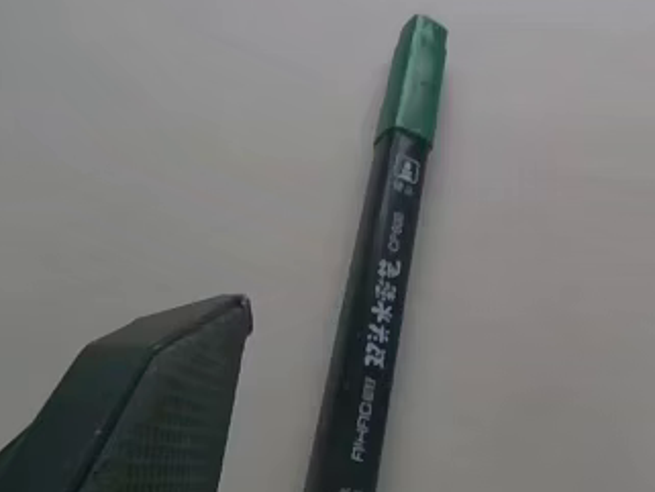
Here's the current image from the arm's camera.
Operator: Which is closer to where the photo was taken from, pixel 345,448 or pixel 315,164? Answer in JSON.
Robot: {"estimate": "pixel 345,448"}
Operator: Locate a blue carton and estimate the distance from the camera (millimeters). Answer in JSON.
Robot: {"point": null, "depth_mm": null}
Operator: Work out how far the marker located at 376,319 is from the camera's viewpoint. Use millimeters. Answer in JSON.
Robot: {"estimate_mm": 144}
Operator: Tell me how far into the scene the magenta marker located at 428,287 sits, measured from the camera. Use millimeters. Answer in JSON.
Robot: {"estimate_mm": null}
